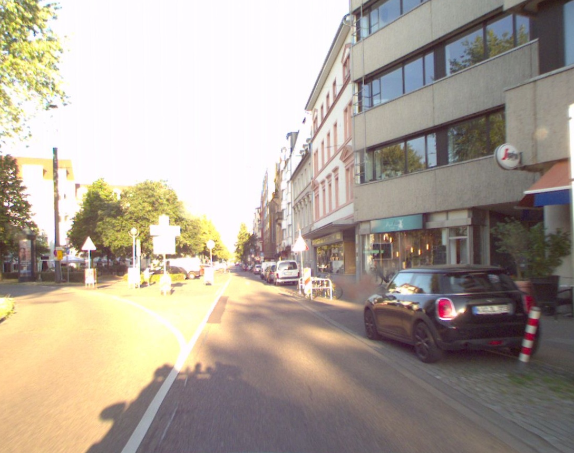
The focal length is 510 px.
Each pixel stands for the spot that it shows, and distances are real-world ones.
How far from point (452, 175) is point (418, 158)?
242 inches

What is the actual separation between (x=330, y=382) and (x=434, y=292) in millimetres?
2292

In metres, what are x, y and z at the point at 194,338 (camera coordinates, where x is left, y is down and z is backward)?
(1.94, 2.30, -10.24)

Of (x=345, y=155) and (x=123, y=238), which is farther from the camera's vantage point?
(x=123, y=238)

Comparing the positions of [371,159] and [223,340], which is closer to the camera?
[223,340]

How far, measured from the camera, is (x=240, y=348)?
29.9 ft

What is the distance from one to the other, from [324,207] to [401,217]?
642 inches

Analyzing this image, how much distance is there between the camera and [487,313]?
7560 millimetres

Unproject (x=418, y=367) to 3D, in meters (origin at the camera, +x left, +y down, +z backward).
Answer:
(-1.85, 2.02, -7.48)

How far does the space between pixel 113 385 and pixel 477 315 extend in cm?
482

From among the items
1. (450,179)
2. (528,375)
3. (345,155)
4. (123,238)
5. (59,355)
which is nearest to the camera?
(528,375)

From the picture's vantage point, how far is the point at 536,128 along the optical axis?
505 inches

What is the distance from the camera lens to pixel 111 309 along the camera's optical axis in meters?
17.7

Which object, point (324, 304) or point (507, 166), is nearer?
point (507, 166)

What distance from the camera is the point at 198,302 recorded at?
806 inches

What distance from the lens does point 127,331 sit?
1169 cm

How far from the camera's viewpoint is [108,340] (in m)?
10.3

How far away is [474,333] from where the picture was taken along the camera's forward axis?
23.7ft

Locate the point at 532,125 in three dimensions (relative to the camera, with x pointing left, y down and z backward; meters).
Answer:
(-5.69, -2.31, -12.94)

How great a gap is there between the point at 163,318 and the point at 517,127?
1050cm

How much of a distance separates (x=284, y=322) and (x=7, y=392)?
8.41m

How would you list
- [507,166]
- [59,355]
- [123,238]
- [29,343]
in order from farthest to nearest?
[123,238]
[507,166]
[29,343]
[59,355]

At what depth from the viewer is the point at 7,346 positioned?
381 inches
